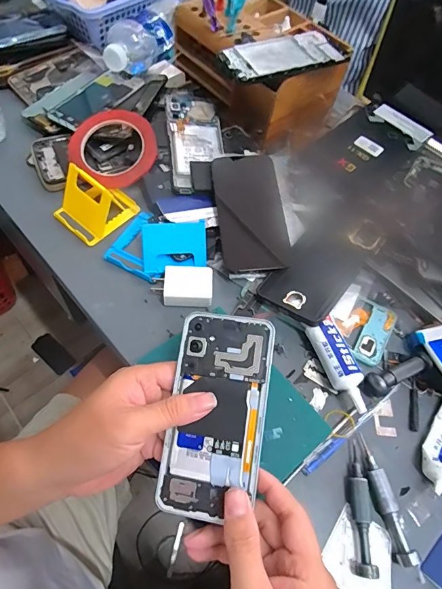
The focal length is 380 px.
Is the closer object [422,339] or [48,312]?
[422,339]

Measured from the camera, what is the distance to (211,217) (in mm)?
453

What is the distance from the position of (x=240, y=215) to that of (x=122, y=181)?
155 millimetres

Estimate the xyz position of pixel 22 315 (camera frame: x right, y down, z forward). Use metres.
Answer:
(-0.630, 0.067, 1.171)

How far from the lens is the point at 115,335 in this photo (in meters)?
0.39

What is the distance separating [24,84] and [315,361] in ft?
1.90

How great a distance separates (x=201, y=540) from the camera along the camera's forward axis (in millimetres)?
282

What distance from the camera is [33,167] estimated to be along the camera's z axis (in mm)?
503

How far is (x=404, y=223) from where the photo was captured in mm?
456

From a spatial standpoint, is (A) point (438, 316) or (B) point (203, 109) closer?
(A) point (438, 316)

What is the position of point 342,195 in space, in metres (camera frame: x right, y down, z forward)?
(0.151, -0.123, 0.485)

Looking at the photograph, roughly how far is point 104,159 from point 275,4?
0.34 metres

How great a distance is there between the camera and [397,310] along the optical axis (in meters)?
0.43

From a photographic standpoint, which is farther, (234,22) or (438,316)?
(234,22)

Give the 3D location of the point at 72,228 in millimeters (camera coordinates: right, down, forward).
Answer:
(-179, -79, 450)

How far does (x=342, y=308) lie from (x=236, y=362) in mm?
175

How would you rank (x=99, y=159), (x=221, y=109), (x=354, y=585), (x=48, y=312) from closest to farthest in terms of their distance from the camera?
(x=354, y=585) < (x=99, y=159) < (x=221, y=109) < (x=48, y=312)

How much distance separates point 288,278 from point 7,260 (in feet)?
3.86

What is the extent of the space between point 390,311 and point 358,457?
0.17 m

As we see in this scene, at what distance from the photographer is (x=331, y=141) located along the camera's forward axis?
0.51m

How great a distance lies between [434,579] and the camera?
0.995 ft

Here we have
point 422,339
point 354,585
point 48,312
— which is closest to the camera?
point 354,585

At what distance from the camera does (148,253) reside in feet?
1.40
